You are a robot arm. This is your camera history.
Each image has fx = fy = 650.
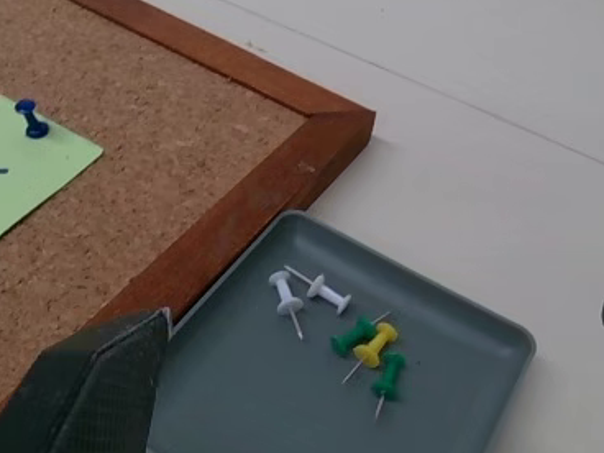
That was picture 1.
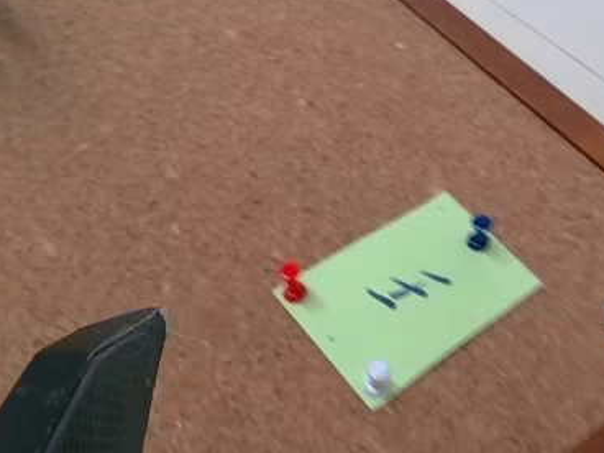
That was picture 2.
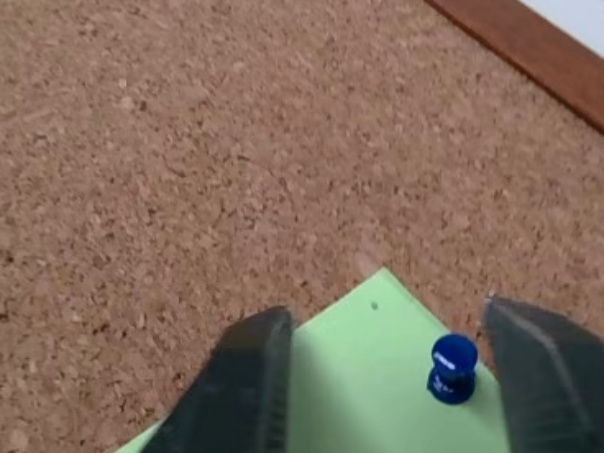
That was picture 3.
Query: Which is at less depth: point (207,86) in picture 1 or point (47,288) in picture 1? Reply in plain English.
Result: Comparing point (207,86) in picture 1 with point (47,288) in picture 1, the nearer to the camera is point (47,288) in picture 1.
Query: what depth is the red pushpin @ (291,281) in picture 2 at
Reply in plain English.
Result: The camera is separated from the red pushpin @ (291,281) in picture 2 by 20.3 cm.
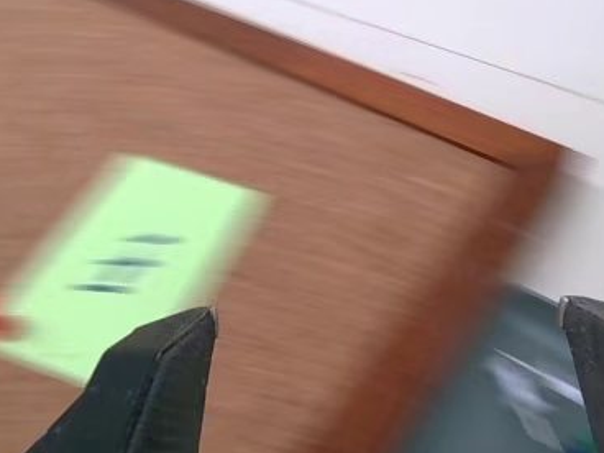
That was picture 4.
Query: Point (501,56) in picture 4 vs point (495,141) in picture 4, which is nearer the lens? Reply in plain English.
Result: Between point (495,141) in picture 4 and point (501,56) in picture 4, the nearer to the camera turns out to be point (495,141) in picture 4.
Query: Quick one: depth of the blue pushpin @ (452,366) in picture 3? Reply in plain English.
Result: The distance between the camera and the blue pushpin @ (452,366) in picture 3 comes out to 9.5 cm.
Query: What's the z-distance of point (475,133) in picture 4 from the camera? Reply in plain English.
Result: Point (475,133) in picture 4 is at a depth of 21.6 cm.
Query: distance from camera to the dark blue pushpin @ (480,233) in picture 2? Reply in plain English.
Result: Relative to the camera, the dark blue pushpin @ (480,233) in picture 2 sits at a depth of 21.5 cm.
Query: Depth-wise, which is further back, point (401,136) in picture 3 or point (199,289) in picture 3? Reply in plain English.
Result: Of point (401,136) in picture 3 and point (199,289) in picture 3, the camera is farther from point (401,136) in picture 3.
